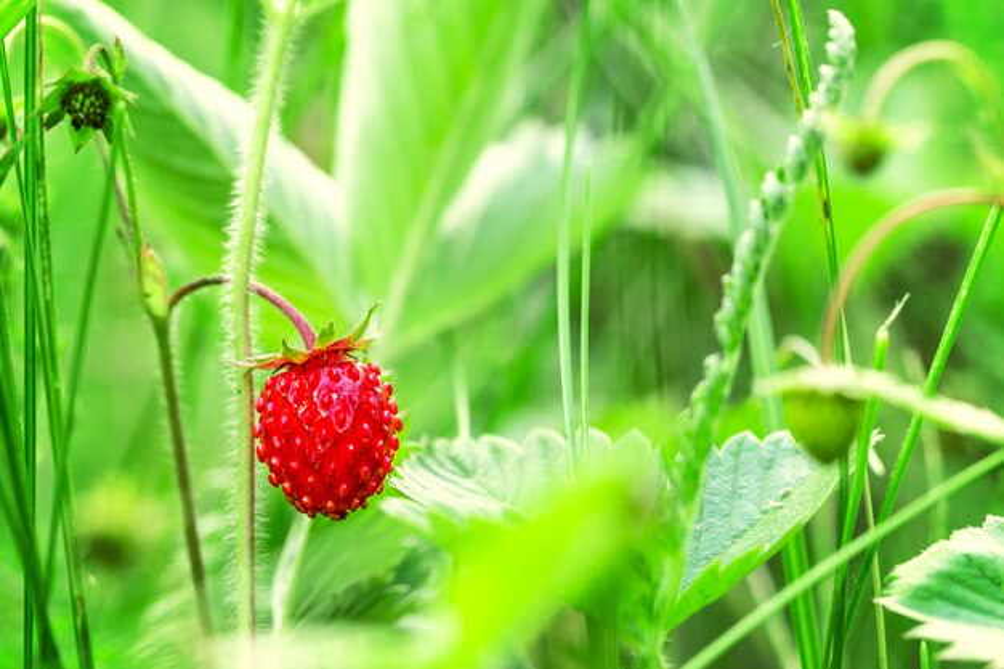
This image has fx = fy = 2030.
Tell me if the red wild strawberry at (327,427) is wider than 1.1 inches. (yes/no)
no
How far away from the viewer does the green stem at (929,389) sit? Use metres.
0.16
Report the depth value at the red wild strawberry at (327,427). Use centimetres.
17
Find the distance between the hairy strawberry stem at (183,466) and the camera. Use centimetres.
19
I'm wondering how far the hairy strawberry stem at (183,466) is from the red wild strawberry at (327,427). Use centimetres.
2
